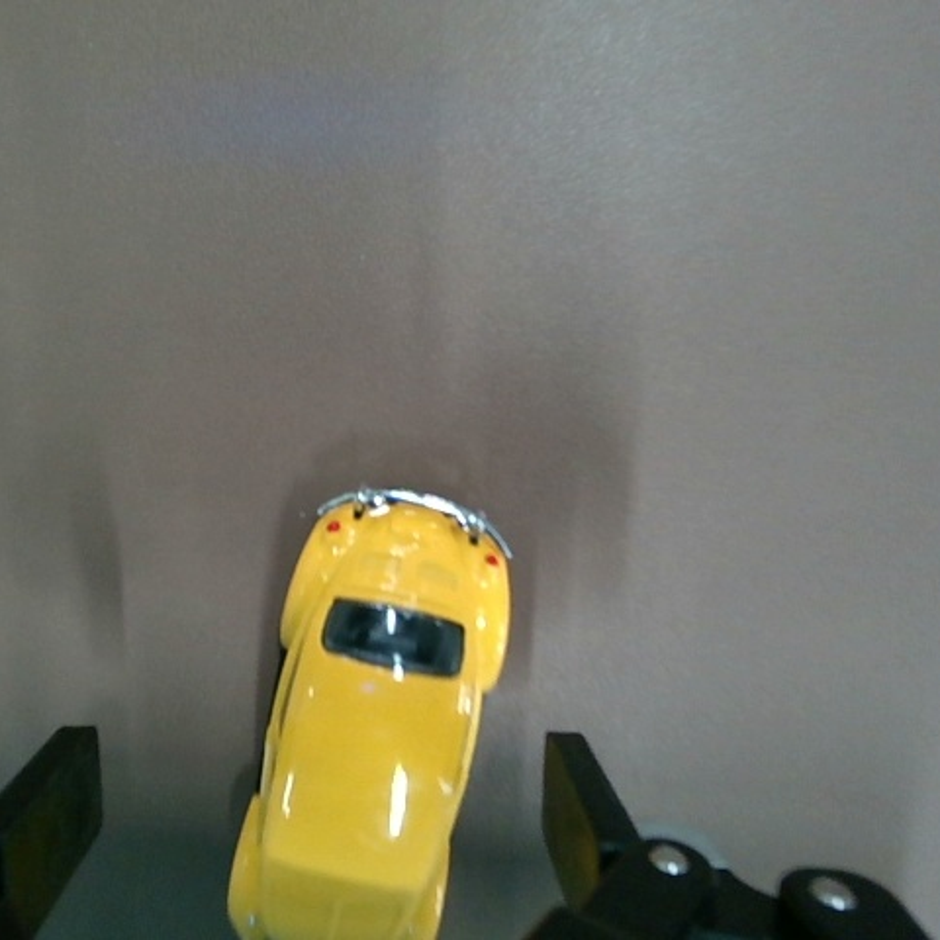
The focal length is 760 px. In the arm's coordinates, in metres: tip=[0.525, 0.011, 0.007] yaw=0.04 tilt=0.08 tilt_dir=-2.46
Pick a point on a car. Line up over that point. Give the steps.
Car: at (380, 723)
Going straight down, the gripper lands at: (328, 749)
Gap right in the image ≈ 0.013 m
Gap up in the image ≈ 0.019 m
Image right, in the arm's axes = (cos(yaw), sin(yaw)) = (cos(0.04), sin(0.04)) = (0.999, 0.040)
Image up, in the arm's axes = (-sin(yaw), cos(yaw)) = (-0.040, 0.999)
Move = gap right × image right + gap up × image up = 0.013 × (0.999, 0.040) + 0.019 × (-0.040, 0.999) = (0.012, 0.020) m
Target = tip + move = (0.525, 0.011) + (0.012, 0.020) = (0.537, 0.031) m
Length of the move = √(0.012² + 0.020²) = 0.023 m
Lined up to begin with (within 0.02 m)? 0.023 ≥ 0.02, so no
